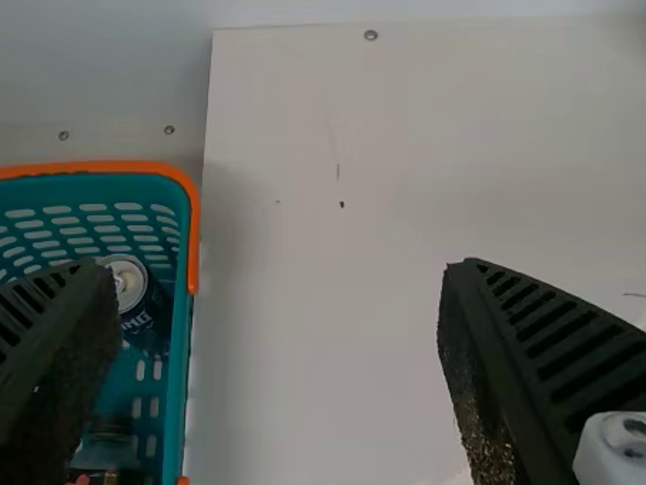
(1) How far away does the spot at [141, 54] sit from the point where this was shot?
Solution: 0.622 meters
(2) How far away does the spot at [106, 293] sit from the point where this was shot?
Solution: 0.112 meters
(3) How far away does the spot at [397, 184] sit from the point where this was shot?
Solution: 0.510 meters
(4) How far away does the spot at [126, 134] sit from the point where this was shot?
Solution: 0.718 meters
